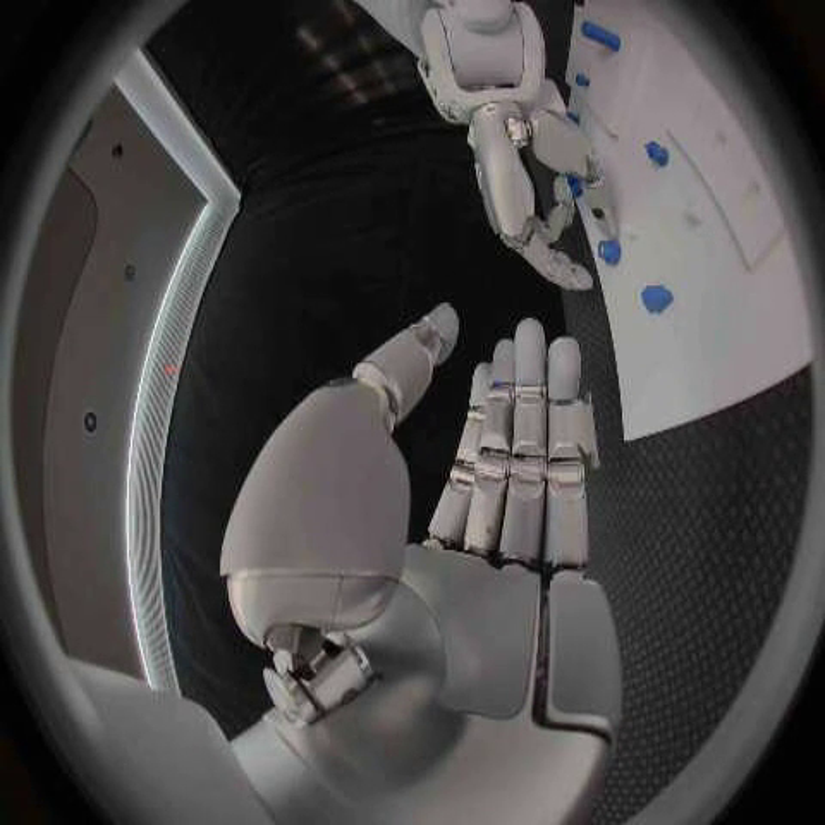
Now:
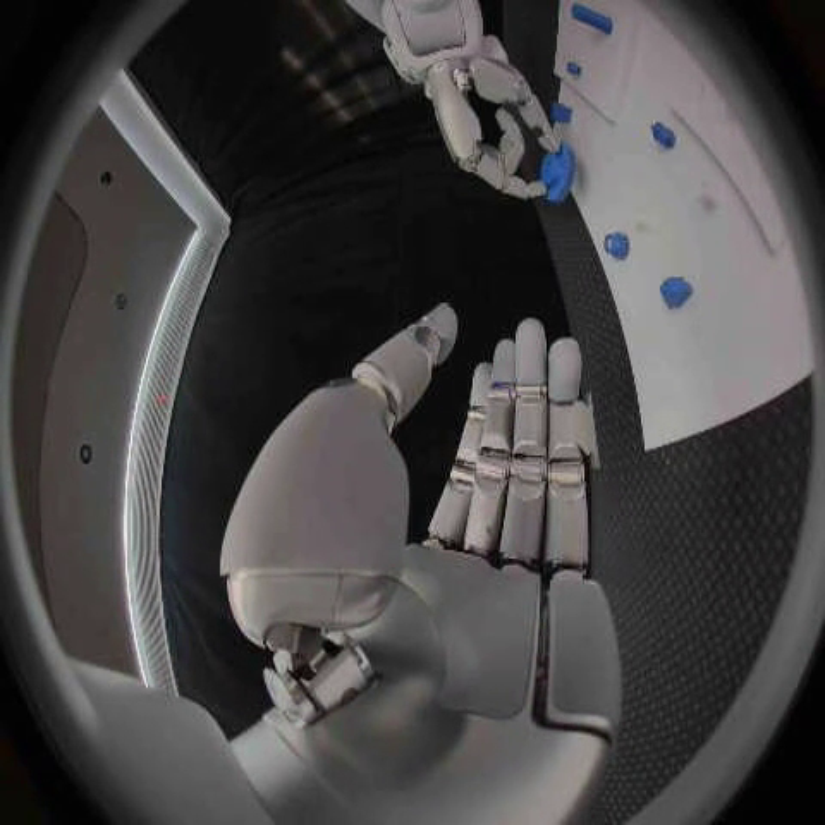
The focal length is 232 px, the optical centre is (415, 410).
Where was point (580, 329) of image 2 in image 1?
[576, 328]
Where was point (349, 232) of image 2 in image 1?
[360, 216]
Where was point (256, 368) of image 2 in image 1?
[263, 344]
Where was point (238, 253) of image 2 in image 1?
[247, 230]
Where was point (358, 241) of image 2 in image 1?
[368, 225]
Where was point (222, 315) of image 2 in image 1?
[230, 290]
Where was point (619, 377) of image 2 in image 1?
[606, 374]
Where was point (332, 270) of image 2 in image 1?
[341, 252]
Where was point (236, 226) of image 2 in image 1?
[246, 201]
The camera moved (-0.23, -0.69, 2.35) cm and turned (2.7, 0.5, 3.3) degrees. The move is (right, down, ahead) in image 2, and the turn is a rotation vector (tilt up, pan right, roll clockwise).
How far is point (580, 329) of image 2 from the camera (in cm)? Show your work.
In image 1: (576, 328)
Lens distortion: too large to triangulate
Depth by eye ≈ 25.0 cm
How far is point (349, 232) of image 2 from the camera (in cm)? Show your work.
In image 1: (360, 216)
Lens distortion: too large to triangulate
Depth by eye ≈ 91.5 cm
